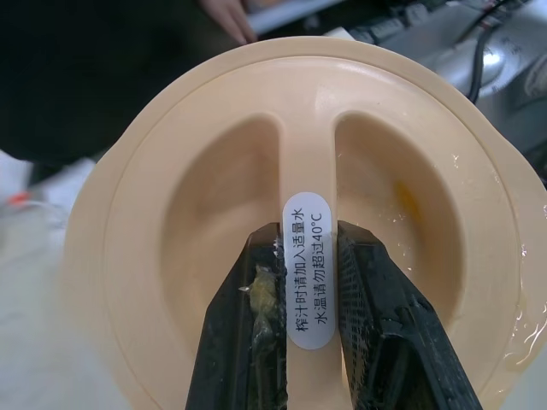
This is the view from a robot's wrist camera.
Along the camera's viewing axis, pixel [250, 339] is 6cm out.
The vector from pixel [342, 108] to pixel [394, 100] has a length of 2cm.
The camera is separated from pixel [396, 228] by 11cm.
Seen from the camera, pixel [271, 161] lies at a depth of 11cm.
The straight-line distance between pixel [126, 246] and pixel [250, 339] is 6cm.
